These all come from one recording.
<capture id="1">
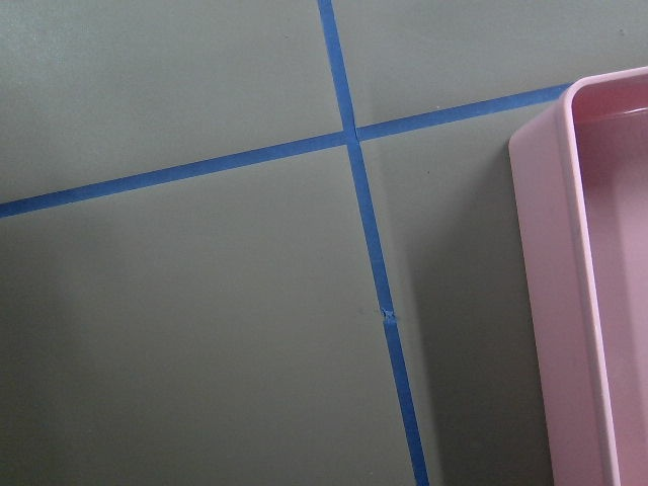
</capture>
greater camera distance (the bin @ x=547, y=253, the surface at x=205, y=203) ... the surface at x=205, y=203
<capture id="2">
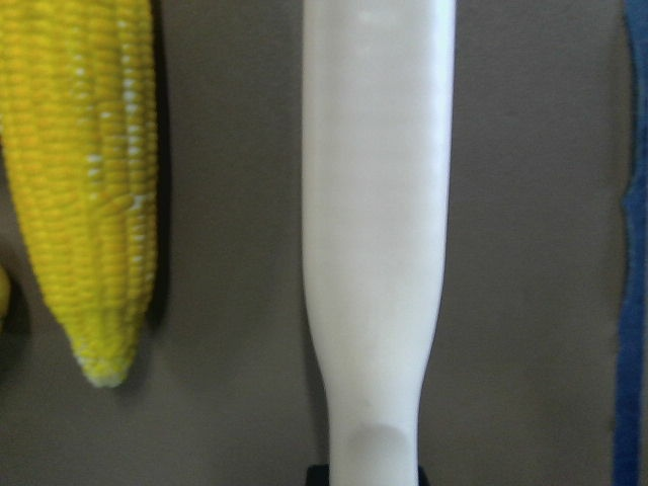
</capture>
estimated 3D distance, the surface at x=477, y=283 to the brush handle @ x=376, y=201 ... 4in
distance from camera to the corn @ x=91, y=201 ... 5in
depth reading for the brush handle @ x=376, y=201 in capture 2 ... 4in
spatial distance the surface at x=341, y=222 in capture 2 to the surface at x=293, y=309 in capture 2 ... 3in
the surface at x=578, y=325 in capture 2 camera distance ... 7in
